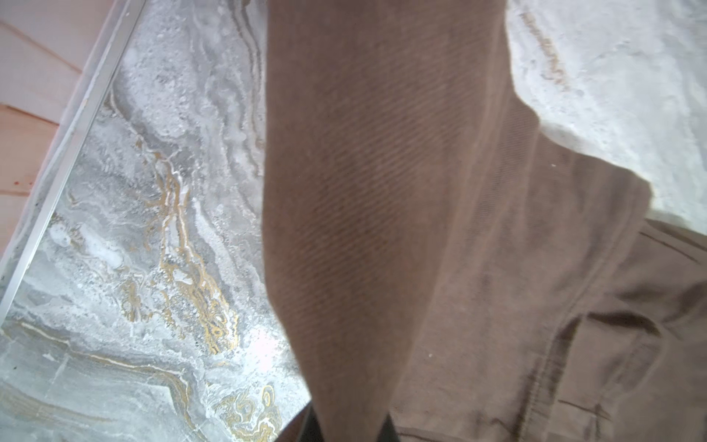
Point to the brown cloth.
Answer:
(382, 192)

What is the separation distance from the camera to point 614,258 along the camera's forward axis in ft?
0.666

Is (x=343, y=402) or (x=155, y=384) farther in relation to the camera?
(x=155, y=384)

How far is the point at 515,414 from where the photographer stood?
20.5cm

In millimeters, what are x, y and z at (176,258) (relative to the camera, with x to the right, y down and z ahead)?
(-132, 22, 192)

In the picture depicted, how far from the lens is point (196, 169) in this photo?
0.191 meters

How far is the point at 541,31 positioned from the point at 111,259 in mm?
385

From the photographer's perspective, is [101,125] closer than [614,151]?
Yes

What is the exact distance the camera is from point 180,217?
192 mm

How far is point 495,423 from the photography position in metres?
0.205

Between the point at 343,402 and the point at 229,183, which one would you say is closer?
the point at 343,402

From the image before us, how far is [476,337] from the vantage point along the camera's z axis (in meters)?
0.197

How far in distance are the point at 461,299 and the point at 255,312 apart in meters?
0.163

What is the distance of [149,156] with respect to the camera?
0.618 feet

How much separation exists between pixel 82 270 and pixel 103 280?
0.055 feet

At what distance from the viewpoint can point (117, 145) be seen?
0.187m

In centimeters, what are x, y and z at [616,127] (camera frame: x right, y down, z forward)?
(23.4, -8.2, 21.4)

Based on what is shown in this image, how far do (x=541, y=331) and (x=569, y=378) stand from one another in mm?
45
